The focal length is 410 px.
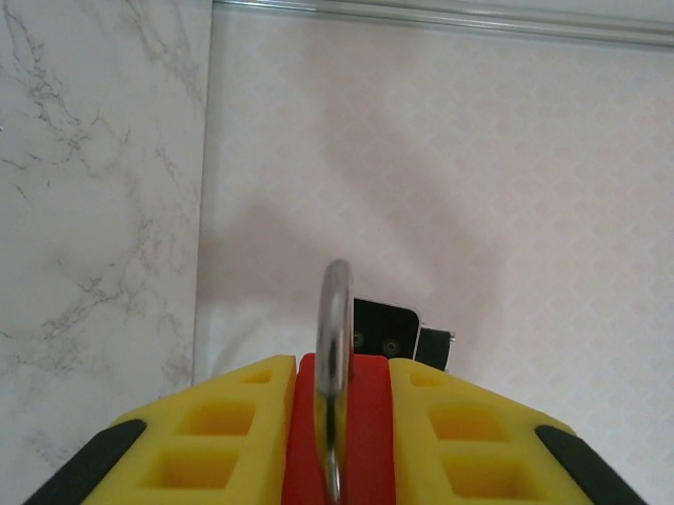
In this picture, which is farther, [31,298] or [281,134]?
[281,134]

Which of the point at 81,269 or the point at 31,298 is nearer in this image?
the point at 31,298

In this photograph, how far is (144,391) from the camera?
1.293 feet

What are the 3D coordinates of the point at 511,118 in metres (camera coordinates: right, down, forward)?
(0.305, -0.230, 0.711)

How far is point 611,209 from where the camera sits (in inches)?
28.57

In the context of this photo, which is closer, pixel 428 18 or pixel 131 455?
pixel 131 455

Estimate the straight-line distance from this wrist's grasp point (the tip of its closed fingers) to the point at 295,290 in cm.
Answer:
57.1

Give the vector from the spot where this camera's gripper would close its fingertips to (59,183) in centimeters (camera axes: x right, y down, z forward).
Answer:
(-16.1, -6.9, 14.1)

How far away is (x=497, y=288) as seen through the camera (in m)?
0.698

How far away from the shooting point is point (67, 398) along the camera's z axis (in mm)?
255

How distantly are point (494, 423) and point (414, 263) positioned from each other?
62.3cm

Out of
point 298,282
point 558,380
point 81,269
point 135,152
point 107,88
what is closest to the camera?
point 81,269

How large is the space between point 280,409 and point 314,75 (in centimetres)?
68.5

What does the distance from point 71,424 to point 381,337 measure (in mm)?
209

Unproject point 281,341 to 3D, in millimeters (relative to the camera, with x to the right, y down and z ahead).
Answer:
(-86, 144, 655)

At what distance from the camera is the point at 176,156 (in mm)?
469

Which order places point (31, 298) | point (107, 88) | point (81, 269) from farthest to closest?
point (107, 88), point (81, 269), point (31, 298)

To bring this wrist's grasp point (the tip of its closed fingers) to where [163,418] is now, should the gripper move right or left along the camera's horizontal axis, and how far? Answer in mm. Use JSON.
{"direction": "left", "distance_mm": 29}

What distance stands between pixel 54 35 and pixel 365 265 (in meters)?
0.514

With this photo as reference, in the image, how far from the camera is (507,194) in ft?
2.314

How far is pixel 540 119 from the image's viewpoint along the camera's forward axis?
71.7cm

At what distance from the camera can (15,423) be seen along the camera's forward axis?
0.207 metres

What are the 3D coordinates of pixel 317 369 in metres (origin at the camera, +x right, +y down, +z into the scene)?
(-0.003, 0.018, 0.062)

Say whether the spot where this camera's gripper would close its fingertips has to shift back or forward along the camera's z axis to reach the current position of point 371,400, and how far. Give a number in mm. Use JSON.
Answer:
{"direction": "back", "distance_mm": 17}

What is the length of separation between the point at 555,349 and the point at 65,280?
728 millimetres

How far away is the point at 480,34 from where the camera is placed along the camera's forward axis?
0.707m

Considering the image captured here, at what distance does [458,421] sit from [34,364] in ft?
0.781
